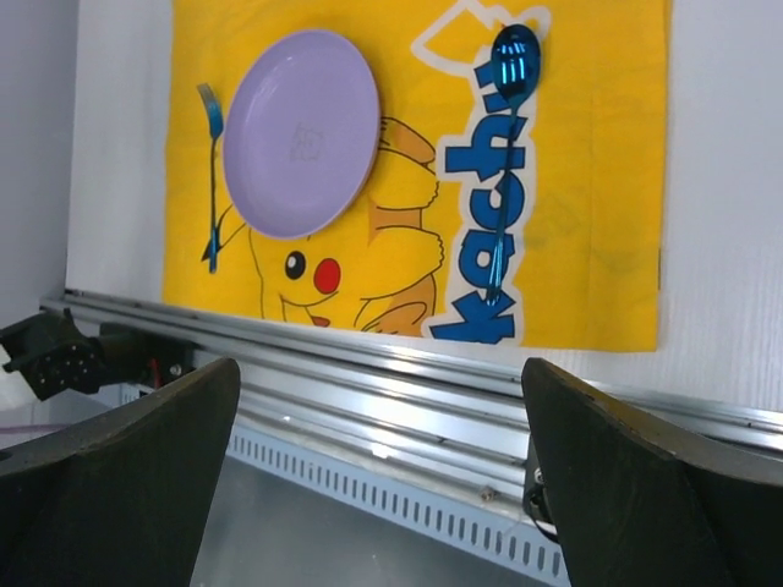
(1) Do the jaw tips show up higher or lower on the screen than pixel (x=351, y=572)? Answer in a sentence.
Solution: In the frame, the jaw tips appear higher than pixel (x=351, y=572).
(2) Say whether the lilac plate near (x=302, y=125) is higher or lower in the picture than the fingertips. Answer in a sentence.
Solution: The lilac plate near (x=302, y=125) is higher in the picture.
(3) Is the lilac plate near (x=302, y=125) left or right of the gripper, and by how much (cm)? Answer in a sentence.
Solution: Centering the tool tip on the lilac plate near (x=302, y=125) calls for a sideways translation of 8.4 cm to the left.
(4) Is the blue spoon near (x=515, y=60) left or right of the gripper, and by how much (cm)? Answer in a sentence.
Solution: Centering the tool tip on the blue spoon near (x=515, y=60) calls for a sideways translation of 9.5 cm to the right.
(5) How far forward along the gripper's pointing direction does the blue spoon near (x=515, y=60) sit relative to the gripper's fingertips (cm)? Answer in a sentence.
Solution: Projected onto the approach axis, the distance from the fingertips to the blue spoon near (x=515, y=60) comes to 27.5 cm.
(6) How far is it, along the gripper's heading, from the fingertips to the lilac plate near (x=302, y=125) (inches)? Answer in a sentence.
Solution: Along where the gripper points, the separation between its tips and the lilac plate near (x=302, y=125) is 14.2 in.
